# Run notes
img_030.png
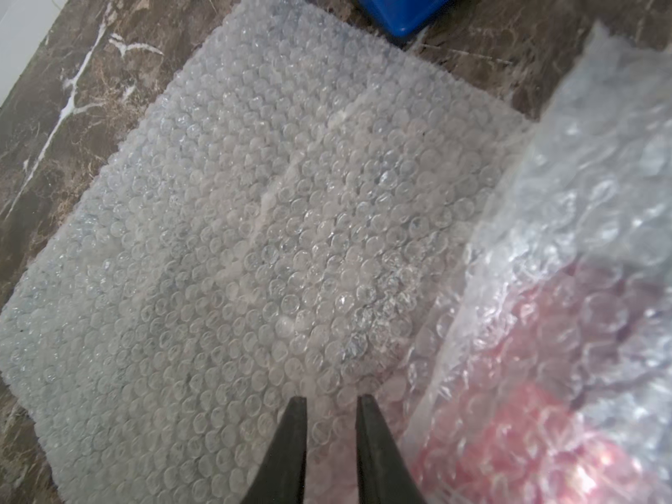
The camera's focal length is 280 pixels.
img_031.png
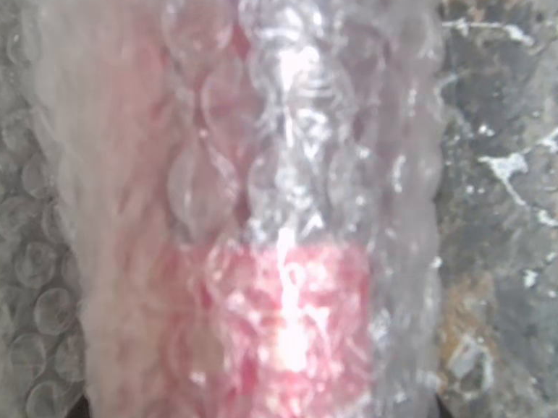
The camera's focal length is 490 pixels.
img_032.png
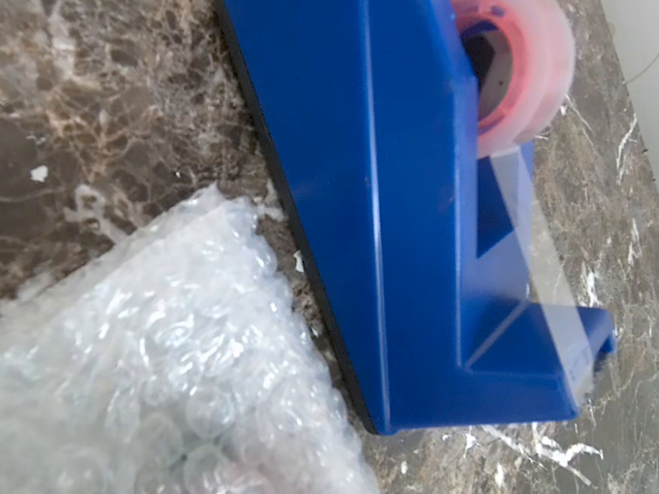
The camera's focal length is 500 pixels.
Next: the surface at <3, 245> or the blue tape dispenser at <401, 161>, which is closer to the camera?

the surface at <3, 245>

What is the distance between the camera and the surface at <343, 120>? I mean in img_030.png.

0.162 m

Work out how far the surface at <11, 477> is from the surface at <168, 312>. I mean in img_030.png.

0.146 m

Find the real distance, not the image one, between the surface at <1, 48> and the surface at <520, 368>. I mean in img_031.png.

0.141 m

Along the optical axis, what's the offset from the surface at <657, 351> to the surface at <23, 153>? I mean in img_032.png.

-0.306 m

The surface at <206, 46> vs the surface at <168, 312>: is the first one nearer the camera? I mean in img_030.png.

no

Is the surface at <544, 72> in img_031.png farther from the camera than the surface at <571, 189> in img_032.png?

no

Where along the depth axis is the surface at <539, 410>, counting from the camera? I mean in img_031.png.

0.113 m

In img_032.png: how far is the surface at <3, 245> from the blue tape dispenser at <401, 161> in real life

0.102 m

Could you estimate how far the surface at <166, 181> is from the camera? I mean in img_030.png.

0.184 m

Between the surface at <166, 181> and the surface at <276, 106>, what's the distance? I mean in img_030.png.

0.086 m

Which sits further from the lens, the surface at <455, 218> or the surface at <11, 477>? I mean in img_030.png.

the surface at <11, 477>

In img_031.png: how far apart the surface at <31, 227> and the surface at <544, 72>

0.125 m

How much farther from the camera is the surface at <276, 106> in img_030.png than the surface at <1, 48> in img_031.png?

0.058 m

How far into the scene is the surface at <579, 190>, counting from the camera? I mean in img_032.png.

0.362 m

